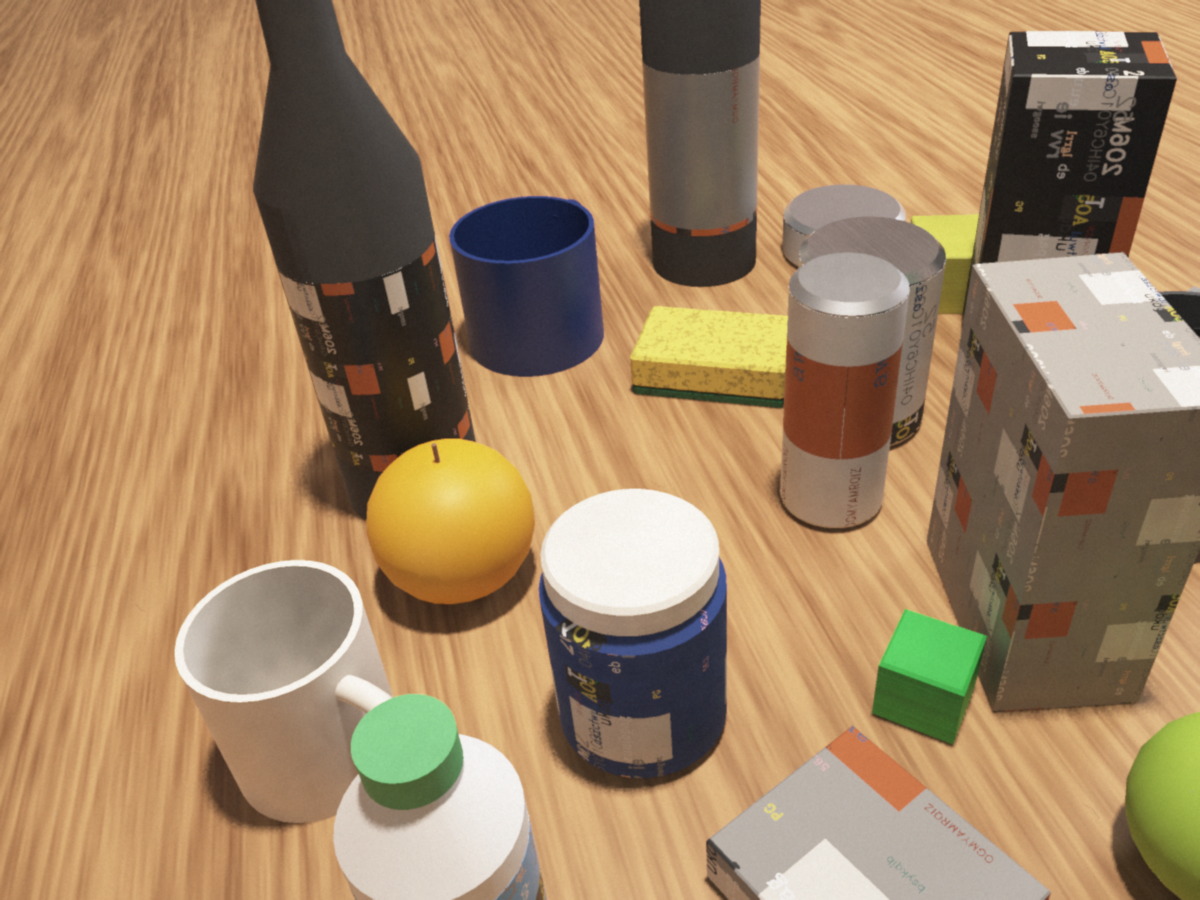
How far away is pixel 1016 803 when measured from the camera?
399 mm

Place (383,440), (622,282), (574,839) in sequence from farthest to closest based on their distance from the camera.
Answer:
1. (622,282)
2. (383,440)
3. (574,839)

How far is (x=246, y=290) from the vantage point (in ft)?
2.545

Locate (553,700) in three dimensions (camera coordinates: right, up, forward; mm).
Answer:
(-21, -112, 455)

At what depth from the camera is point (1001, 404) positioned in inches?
15.53

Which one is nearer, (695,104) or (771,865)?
(771,865)

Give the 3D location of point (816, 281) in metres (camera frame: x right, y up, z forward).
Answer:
(0.097, 0.076, 0.459)

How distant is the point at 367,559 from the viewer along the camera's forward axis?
53.5 cm

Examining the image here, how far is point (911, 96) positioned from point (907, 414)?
21.10 inches

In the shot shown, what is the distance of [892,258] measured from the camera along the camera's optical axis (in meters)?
0.517

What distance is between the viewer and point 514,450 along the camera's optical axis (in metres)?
0.597

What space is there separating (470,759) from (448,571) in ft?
0.543

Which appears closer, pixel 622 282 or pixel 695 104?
pixel 695 104

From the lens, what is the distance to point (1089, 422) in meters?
0.336

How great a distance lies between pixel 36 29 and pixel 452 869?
151.1cm

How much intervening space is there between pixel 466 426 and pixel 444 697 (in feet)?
0.495

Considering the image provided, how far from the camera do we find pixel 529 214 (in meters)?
0.680

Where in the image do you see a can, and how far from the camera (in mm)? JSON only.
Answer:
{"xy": [840, 386], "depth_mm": 466}
